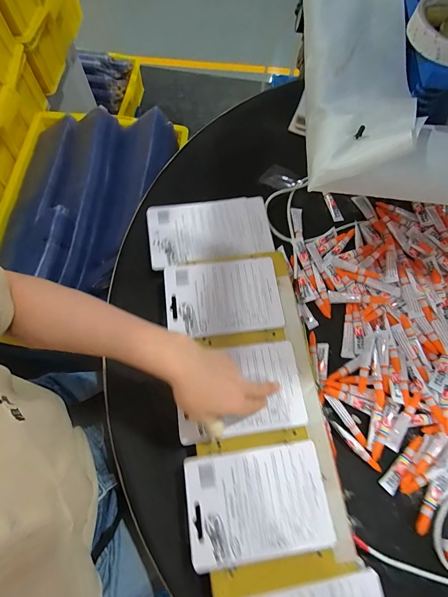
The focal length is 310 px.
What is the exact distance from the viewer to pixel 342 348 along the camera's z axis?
47.3cm

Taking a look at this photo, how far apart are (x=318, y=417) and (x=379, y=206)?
38.7 centimetres

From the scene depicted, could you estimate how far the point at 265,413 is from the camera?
0.401 metres

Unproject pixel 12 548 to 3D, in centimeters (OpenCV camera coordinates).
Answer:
(-12.3, 14.6, 18.1)

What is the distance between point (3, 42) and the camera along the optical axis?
2.249ft

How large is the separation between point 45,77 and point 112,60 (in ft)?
2.135

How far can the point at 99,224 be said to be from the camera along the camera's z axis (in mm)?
638

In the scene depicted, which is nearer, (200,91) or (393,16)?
(393,16)

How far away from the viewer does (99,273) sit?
1.906ft

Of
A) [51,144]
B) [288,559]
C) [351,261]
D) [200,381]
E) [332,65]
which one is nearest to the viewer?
[200,381]

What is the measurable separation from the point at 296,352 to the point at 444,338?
0.226 metres

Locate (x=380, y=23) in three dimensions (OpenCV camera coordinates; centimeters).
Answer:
(21.5, -37.8, 42.7)

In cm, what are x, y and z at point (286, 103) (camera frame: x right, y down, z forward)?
(12.5, -38.9, 62.0)

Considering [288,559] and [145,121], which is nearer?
[288,559]

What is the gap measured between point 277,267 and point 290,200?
15.6 centimetres

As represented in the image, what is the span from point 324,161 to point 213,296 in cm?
22.7

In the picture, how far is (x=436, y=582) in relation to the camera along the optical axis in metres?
0.380

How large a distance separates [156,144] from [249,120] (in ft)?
0.705

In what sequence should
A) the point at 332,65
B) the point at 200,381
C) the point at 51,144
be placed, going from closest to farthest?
1. the point at 200,381
2. the point at 332,65
3. the point at 51,144

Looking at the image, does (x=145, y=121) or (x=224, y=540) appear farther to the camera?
(x=145, y=121)

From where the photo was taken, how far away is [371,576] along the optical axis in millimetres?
355

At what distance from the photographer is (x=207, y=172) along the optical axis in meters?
0.615

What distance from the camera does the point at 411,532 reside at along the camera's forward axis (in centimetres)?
40.3
